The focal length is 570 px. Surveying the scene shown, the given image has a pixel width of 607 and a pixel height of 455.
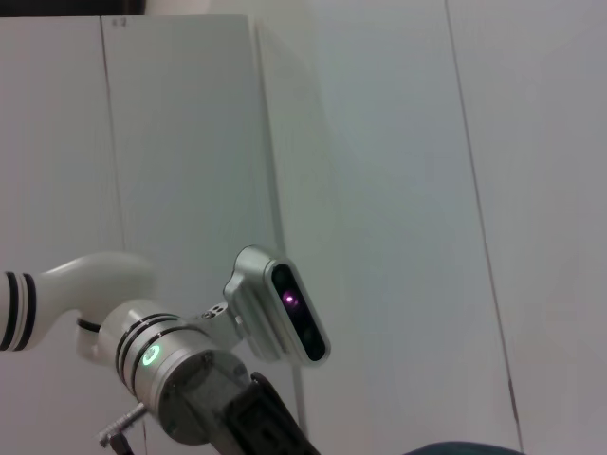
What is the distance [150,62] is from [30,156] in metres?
0.36

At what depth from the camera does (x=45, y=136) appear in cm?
138.5

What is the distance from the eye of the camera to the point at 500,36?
629 millimetres

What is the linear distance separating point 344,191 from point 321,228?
15.7 centimetres

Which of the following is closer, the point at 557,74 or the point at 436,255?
the point at 557,74

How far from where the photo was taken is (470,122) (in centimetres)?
68.9

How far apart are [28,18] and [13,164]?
358 millimetres

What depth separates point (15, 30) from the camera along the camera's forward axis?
54.86 inches

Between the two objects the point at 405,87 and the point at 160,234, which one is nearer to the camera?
the point at 405,87

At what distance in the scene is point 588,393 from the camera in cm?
57.7

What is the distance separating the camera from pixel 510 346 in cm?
67.0

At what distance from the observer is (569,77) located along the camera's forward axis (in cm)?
55.1

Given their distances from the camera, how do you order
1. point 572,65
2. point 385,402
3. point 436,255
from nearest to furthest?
point 572,65 → point 436,255 → point 385,402

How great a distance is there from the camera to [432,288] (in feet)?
2.63

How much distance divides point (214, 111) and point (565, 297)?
1060 mm

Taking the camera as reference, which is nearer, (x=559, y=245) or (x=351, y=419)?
(x=559, y=245)

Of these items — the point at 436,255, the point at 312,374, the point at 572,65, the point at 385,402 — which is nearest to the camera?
the point at 572,65

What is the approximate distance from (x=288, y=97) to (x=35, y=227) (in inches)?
26.43

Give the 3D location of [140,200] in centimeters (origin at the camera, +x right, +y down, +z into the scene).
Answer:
(-41.1, -7.2, 140.5)

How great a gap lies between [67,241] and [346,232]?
0.73 m

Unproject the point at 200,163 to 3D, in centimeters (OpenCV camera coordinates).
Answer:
(-27.2, -16.6, 143.3)

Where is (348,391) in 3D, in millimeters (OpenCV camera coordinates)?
(75, 312, 1108)

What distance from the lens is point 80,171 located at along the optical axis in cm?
139.0
